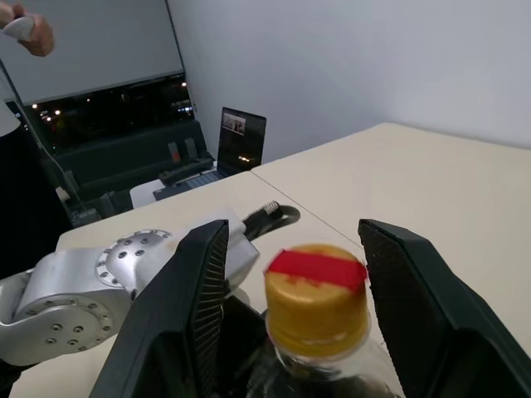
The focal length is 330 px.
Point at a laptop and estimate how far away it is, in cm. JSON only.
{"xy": [242, 132], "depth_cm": 95.0}
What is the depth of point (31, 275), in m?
0.21
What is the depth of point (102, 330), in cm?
20.9
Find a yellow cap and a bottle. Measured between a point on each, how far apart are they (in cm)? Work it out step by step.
Yellow cap: at (316, 319), depth: about 7.7 cm
Bottle: at (319, 352), depth: about 7.9 cm
Gap in the image plane: about 0.9 cm
Depth gap = 7.9 - 7.7 = 0.2 cm
Total distance = sqrt(gap in the image plane^2 + depth gap^2) = sqrt(0.9^2 + 0.2^2) = 0.9 cm
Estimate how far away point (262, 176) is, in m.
0.68
